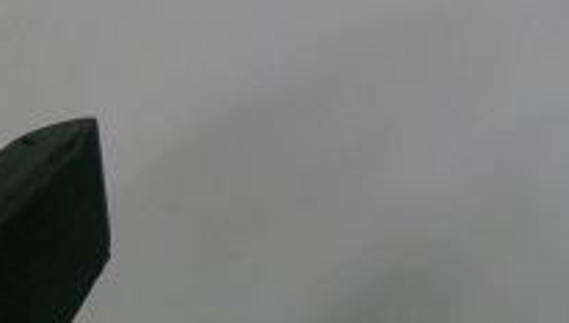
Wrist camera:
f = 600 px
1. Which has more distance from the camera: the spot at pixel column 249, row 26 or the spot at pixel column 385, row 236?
spot at pixel column 249, row 26
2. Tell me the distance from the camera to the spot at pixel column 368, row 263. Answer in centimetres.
15
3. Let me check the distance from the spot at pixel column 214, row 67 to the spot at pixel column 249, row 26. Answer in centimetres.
2
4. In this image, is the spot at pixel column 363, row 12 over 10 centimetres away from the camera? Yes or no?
yes
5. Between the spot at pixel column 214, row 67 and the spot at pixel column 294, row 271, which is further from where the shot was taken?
spot at pixel column 214, row 67
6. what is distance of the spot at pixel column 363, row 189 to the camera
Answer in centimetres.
16
